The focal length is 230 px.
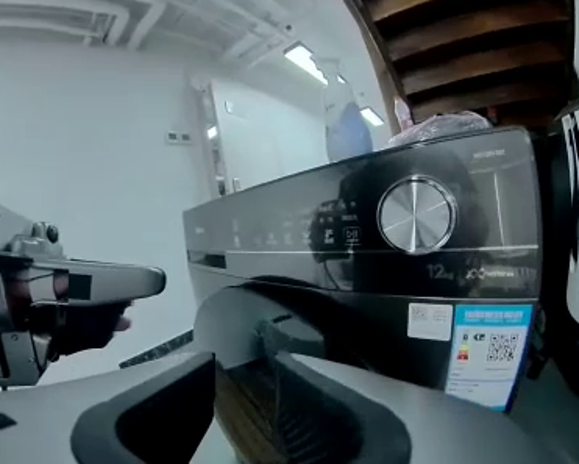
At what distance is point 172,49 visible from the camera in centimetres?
151.4

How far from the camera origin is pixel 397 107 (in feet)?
3.707

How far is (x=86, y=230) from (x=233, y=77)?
76.14 inches

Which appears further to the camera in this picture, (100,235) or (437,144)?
(100,235)

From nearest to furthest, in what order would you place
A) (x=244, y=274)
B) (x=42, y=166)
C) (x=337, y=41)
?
(x=244, y=274) → (x=42, y=166) → (x=337, y=41)

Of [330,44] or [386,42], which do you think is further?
[330,44]

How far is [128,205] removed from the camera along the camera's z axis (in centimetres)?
123.7

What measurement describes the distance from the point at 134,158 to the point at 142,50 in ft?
3.000

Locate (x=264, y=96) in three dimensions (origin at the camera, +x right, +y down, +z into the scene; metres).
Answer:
(-0.228, -1.467, 2.337)

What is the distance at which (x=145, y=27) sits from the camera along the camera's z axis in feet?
3.596

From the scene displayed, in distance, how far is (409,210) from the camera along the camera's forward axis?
191mm

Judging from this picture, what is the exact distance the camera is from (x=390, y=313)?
0.219m

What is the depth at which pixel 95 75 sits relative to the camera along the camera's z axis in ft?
3.435

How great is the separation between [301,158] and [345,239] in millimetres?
2729

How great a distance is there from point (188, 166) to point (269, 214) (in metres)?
1.562

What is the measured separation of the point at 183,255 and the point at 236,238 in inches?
53.27

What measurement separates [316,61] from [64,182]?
1.410m

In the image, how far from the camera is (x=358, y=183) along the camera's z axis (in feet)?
0.739

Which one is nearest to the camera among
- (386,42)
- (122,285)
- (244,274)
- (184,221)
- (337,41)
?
(122,285)

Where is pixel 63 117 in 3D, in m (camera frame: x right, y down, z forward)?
(-1.274, -0.691, 0.902)

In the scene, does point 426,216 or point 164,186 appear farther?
point 164,186

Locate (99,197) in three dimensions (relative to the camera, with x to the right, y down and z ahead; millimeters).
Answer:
(-1096, -212, 1088)

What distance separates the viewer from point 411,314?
0.679 ft
